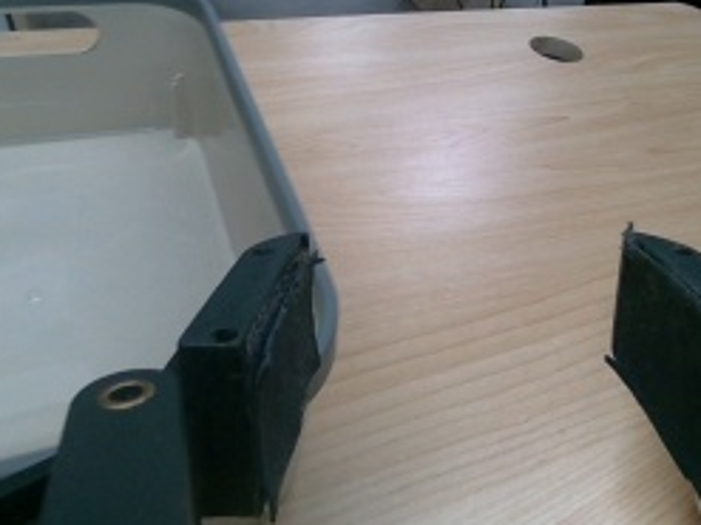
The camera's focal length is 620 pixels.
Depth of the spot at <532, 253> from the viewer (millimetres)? 335 mm
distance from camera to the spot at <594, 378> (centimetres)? 27.8 cm
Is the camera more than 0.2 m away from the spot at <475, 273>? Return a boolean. true
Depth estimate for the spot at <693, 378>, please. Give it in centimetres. 7.5 cm
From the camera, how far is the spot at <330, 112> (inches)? 16.5 in
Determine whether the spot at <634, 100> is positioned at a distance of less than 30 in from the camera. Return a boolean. true
